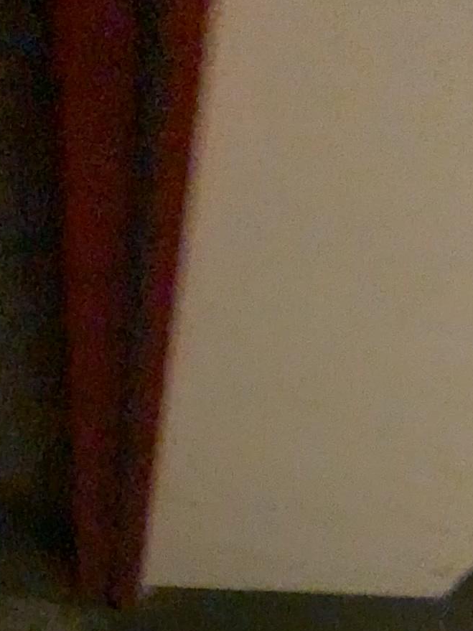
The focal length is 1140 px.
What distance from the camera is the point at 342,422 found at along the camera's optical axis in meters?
0.77

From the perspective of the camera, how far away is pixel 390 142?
0.52m

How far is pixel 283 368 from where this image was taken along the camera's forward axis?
70cm

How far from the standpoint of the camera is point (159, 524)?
0.97m

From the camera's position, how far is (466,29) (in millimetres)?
454

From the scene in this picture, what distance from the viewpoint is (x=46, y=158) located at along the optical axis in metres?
0.63

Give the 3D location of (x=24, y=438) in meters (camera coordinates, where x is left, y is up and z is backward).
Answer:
(0.16, -0.09, -0.86)

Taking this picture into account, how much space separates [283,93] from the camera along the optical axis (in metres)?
0.49

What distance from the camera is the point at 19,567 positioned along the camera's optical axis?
1.11 m

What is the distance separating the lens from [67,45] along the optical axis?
509 mm
